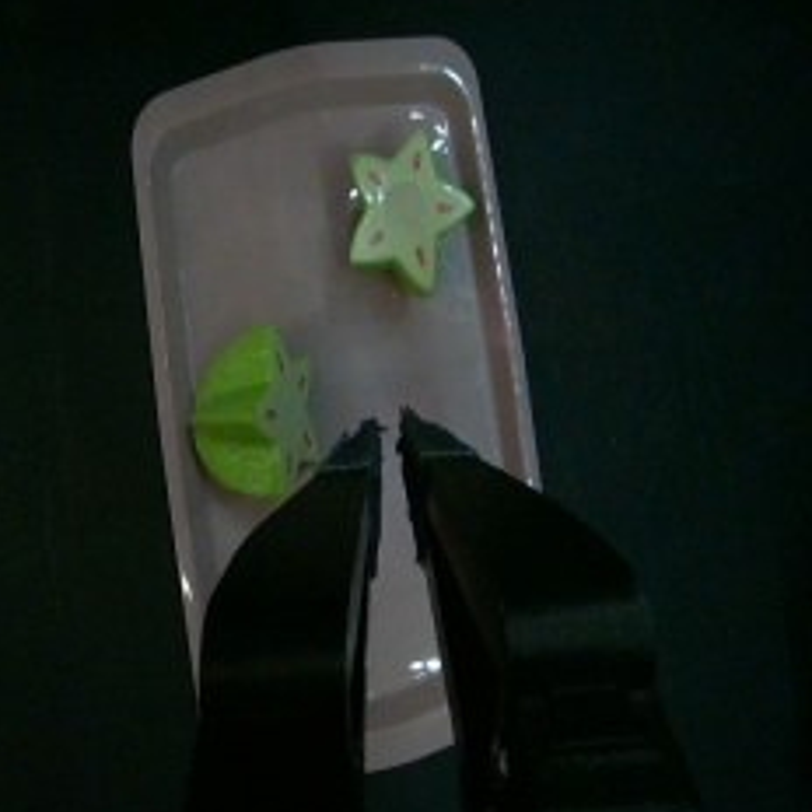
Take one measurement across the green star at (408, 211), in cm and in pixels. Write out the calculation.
Real size ≈ 4.0 cm
Opposite edges: (365, 211), (470, 211)
Apparent size = 470 − 365 = 105 px
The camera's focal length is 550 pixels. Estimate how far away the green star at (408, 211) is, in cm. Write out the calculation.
Distance from the camera = focal length × real size ÷ apparent size = 550 × 4.0 ÷ 105 = 21.0 cm
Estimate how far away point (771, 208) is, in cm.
24.7
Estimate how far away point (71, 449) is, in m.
0.22
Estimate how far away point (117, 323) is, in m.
0.23
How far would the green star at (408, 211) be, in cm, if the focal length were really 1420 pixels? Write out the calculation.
Distance from the camera = focal length × real size ÷ apparent size = 1420 × 4.0 ÷ 105 = 54.1 cm
